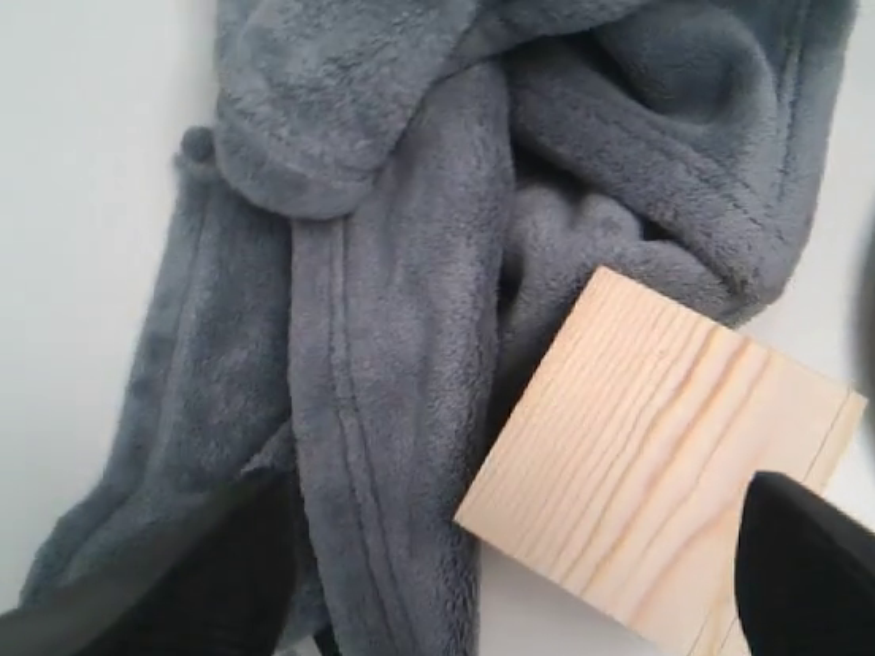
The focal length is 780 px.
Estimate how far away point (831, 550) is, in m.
0.091
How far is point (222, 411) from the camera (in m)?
0.297
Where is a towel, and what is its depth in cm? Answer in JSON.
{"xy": [397, 316], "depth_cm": 25.2}
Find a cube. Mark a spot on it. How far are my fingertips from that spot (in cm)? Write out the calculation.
Where the fingertips would meet: at (516, 567), depth ≈ 12.0 cm
Cube: at (668, 477), depth ≈ 20.4 cm
Forward = object depth - fingertip depth = 20.4 - 12.0 = 8.4 cm
Right of the fingertips ≈ 4.1 cm
Down from the fingertips ≈ 0.0 cm
Straight-line distance = √(forward² + right² + down²) = √(8.4² + 4.1² + 0.0²) = 9.3 cm
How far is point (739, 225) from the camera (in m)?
0.236
